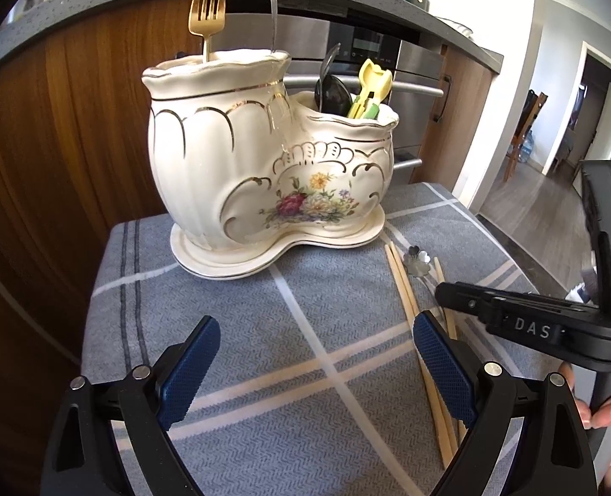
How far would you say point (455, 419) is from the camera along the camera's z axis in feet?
0.403

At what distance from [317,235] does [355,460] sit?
0.532ft

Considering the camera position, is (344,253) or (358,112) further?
(344,253)

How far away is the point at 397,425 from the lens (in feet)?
0.408

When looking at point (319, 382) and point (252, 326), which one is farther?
point (252, 326)

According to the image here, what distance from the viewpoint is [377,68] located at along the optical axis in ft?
0.529

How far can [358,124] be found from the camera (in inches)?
5.37

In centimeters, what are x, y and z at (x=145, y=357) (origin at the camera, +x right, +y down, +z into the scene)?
(-11.0, 7.4, 14.1)

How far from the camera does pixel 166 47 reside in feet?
0.709

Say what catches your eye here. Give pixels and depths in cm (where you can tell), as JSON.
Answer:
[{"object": "yellow-green utensil", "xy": [379, 87], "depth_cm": 16.4}, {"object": "grey checked cloth", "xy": [275, 368], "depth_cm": 15.0}, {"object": "gold fork", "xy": [208, 6]}, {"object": "cream floral ceramic utensil holder", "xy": [271, 170], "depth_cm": 13.4}]

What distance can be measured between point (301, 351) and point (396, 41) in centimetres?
57.1

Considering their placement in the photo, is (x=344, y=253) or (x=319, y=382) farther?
(x=344, y=253)

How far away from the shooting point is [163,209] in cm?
37.0

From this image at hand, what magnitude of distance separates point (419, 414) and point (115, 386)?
162 mm

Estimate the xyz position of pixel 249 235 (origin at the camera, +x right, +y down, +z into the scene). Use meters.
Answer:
(-0.036, -0.008, 0.163)

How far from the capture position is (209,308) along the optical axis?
6.92 inches

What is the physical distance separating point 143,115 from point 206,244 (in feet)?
0.810

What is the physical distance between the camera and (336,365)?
0.154 m
